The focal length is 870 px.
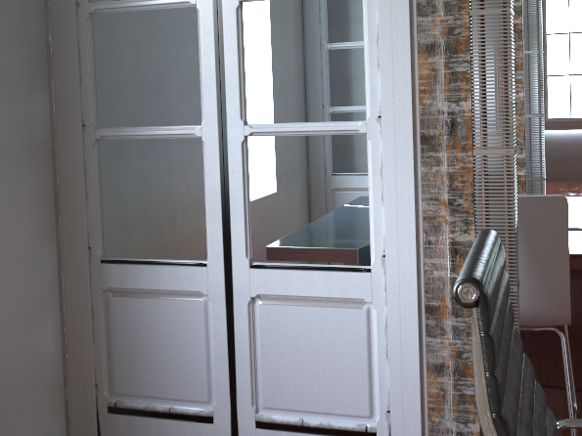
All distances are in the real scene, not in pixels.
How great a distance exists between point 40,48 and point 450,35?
138 centimetres

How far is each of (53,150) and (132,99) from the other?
35 cm

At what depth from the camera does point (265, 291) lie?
2823 mm

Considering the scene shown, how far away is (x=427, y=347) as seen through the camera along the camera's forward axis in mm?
2666

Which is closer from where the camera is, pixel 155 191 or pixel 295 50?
pixel 295 50

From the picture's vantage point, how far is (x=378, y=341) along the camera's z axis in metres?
2.73

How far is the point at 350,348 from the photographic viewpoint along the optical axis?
9.11ft

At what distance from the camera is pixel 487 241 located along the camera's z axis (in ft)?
4.64

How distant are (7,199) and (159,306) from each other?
623mm

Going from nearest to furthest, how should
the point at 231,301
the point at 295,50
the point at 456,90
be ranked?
the point at 456,90, the point at 295,50, the point at 231,301

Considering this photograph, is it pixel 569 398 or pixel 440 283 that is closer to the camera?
pixel 440 283

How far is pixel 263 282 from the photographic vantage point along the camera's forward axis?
282cm

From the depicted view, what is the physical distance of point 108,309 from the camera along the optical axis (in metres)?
3.03

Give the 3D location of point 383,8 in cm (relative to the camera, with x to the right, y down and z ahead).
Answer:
(28, -63, 256)

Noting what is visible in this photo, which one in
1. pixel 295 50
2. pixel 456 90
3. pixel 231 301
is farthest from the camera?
pixel 231 301

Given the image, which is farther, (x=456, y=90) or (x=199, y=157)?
(x=199, y=157)

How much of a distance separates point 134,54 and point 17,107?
0.42 m

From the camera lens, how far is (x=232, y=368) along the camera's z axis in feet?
9.51

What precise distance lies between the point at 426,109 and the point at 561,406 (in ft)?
5.27

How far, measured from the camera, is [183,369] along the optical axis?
9.73 feet

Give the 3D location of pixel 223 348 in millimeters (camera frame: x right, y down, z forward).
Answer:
(-224, 429, 2898)

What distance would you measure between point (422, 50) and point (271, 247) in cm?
79

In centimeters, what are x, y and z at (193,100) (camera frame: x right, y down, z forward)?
(-32, -39, 282)
